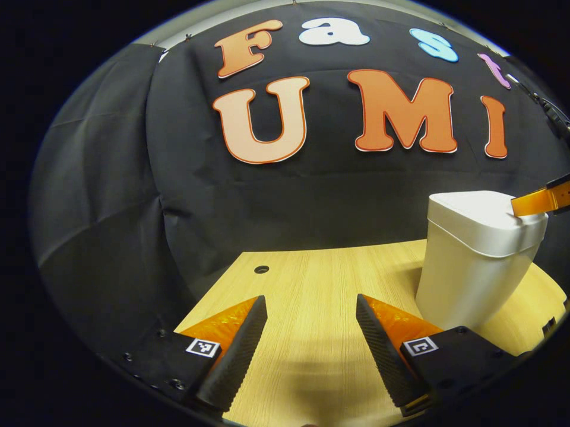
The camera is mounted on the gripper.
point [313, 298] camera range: 43 cm
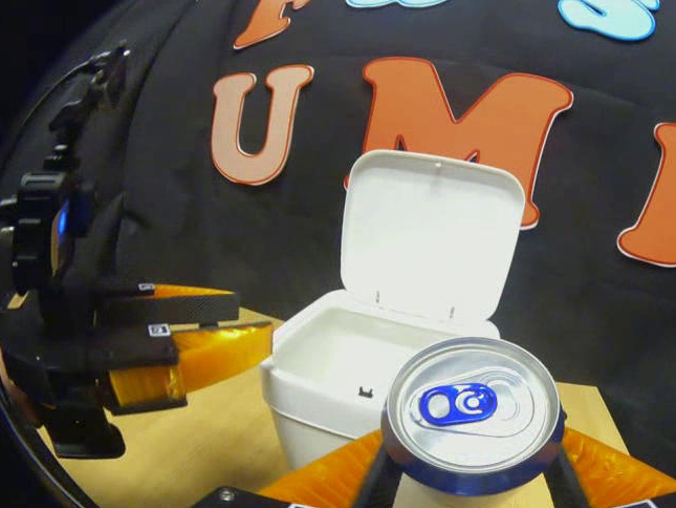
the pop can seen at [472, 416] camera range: 9 cm
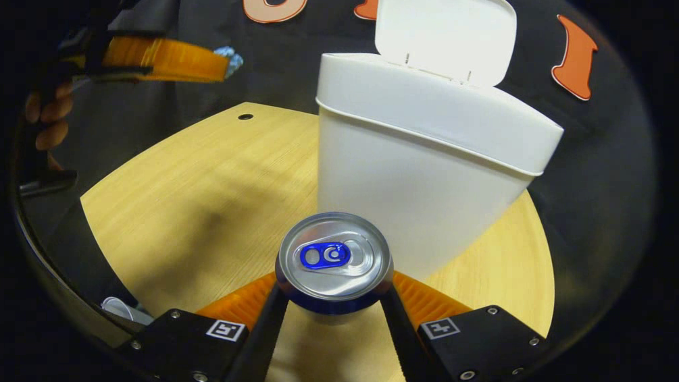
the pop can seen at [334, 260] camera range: 10 cm
